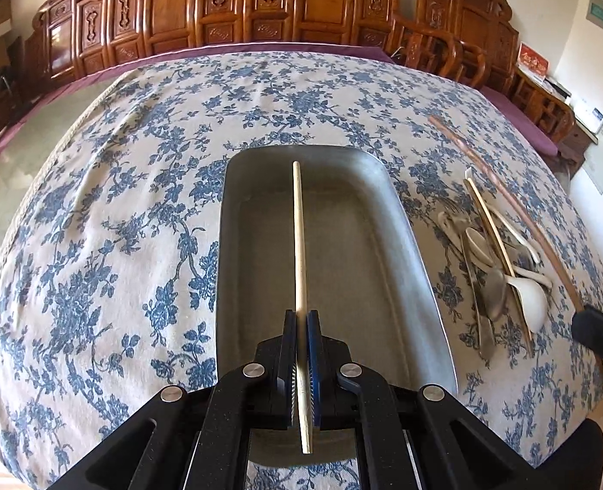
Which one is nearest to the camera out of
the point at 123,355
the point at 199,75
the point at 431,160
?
the point at 123,355

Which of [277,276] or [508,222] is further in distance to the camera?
[508,222]

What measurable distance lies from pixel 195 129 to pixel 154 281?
212 mm

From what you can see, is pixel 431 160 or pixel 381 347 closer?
pixel 381 347

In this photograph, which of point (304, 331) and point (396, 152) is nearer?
point (304, 331)

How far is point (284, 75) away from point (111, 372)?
49.6cm

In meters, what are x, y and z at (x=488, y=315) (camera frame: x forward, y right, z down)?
(0.191, 0.169, 0.063)

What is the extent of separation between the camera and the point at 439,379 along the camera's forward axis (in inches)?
4.93

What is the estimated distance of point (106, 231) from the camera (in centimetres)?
20.6

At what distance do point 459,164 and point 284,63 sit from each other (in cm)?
39.2

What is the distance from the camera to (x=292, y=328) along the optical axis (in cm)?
10.5

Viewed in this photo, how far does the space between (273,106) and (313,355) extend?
0.35 m

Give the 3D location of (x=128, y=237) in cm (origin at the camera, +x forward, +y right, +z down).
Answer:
(20.6, -15.8, -0.8)

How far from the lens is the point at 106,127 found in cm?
30.9

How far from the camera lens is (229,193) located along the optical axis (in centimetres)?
18.5

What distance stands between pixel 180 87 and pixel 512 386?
615 mm

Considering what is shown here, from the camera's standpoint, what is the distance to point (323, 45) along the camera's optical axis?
0.91 meters

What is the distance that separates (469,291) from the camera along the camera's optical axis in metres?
0.20

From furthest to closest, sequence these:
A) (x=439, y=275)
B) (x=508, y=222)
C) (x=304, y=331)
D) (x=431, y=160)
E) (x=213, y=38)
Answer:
(x=213, y=38) → (x=431, y=160) → (x=508, y=222) → (x=439, y=275) → (x=304, y=331)

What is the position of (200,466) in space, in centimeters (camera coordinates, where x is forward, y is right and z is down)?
(3.9, -2.2, 4.7)

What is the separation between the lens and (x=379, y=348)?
0.570 feet

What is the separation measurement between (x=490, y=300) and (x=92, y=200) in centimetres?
42.4

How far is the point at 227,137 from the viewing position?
29.0 centimetres
